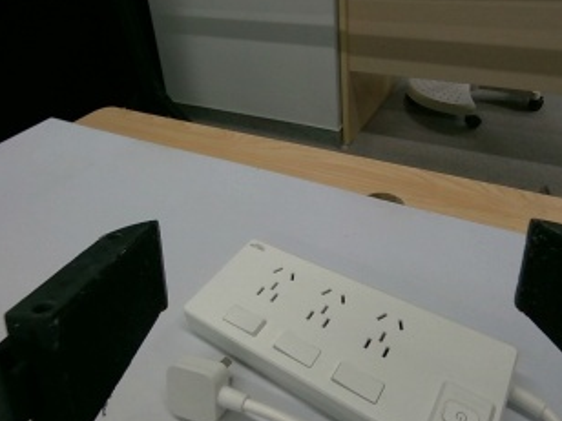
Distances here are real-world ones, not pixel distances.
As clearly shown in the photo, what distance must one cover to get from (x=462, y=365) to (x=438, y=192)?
23.7cm

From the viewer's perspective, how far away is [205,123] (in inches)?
71.62

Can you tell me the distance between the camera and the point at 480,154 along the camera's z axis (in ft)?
4.863

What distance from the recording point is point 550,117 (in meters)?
1.636

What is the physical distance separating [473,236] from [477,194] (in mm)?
93

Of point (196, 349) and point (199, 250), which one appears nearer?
point (196, 349)

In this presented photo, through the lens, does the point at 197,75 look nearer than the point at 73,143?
No

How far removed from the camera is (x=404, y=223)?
368mm

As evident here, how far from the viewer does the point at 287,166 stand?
1.651 feet

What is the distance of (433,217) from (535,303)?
29.4 cm

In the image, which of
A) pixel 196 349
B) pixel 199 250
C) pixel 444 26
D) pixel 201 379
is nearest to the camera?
pixel 201 379

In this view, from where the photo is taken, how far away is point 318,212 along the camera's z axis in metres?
0.396

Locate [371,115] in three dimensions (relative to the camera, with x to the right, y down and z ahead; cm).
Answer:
(41.5, -43.4, 178.7)

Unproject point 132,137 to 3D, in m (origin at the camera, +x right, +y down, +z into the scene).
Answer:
(-0.223, -0.111, 0.612)

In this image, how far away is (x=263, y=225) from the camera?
39.1 cm

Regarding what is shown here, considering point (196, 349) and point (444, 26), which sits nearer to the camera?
point (196, 349)

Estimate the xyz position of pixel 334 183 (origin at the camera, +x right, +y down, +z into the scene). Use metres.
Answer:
(0.064, -0.032, 0.464)

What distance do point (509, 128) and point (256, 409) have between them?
174.9cm

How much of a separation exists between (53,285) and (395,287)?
0.281 metres

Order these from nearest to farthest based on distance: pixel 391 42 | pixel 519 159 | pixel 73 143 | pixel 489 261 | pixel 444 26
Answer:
pixel 489 261, pixel 73 143, pixel 444 26, pixel 391 42, pixel 519 159

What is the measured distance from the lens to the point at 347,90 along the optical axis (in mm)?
1490

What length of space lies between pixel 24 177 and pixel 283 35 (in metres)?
1.177

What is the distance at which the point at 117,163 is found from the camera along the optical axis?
0.520 m
